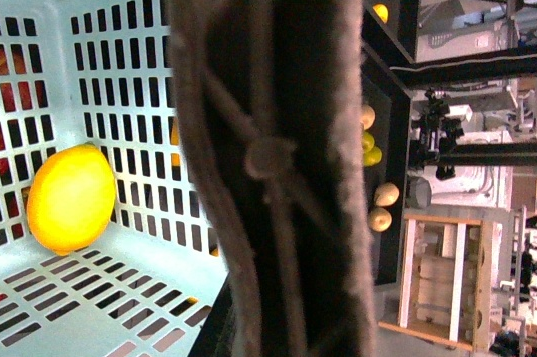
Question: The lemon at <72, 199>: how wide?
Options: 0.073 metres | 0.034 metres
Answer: 0.073 metres

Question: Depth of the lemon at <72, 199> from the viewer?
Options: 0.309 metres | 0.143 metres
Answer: 0.309 metres

